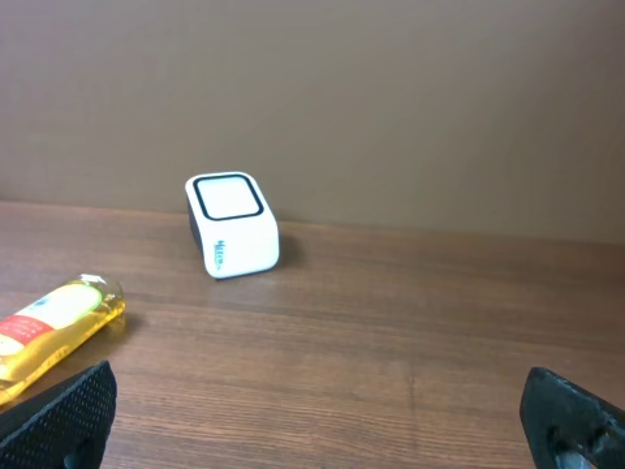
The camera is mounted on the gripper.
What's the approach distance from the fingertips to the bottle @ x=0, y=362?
0.160 m
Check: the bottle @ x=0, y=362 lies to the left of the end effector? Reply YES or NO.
YES
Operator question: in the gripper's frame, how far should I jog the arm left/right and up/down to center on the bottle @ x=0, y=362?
left: 0.229 m / down: 0.138 m
